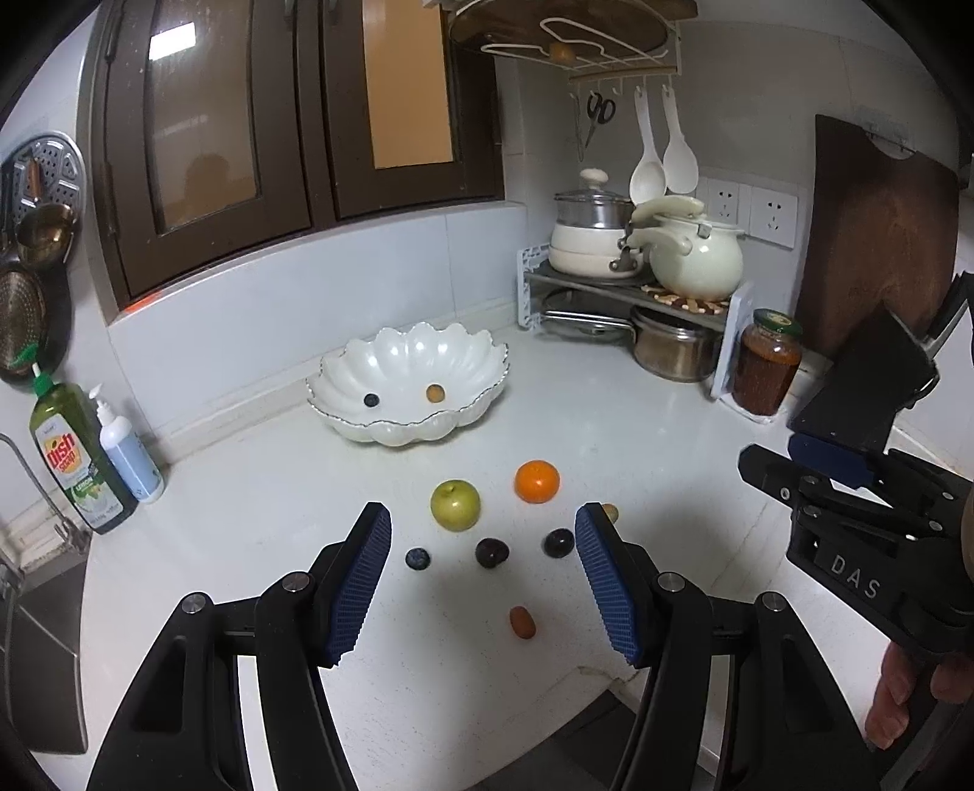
width across the green apple ... 46 millimetres
